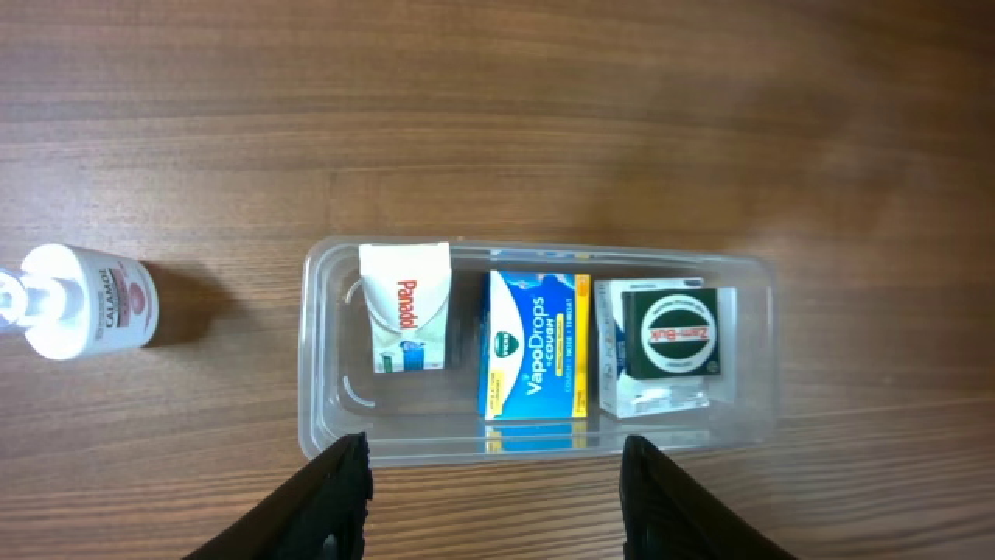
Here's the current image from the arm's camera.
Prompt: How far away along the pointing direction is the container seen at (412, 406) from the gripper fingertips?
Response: About 23.7cm.

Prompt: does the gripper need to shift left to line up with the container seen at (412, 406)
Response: Yes.

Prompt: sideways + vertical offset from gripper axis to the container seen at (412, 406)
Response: 6.7cm to the left, 18.6cm down.

